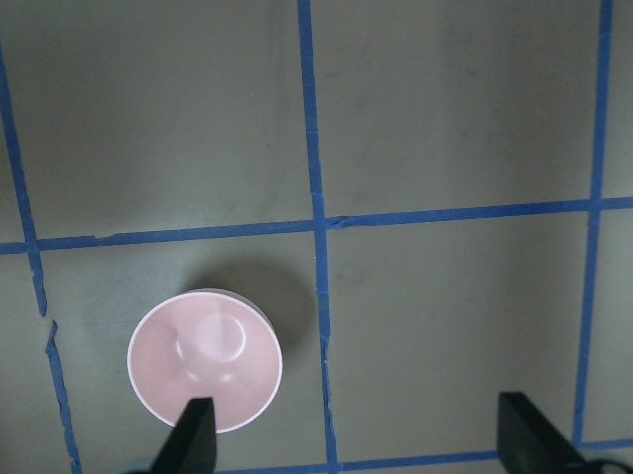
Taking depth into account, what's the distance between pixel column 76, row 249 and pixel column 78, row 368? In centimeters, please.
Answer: 11.2 cm
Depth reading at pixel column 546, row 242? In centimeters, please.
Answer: 40.3 cm
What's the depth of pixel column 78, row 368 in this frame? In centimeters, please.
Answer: 42.0 cm
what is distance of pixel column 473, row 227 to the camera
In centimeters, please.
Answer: 39.9 cm
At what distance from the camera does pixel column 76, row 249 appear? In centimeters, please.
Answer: 39.6 cm
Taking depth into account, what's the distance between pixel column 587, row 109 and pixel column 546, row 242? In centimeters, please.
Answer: 11.4 cm
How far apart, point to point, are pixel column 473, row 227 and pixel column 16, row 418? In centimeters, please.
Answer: 45.0 cm
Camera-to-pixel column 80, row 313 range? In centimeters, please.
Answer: 40.9 cm
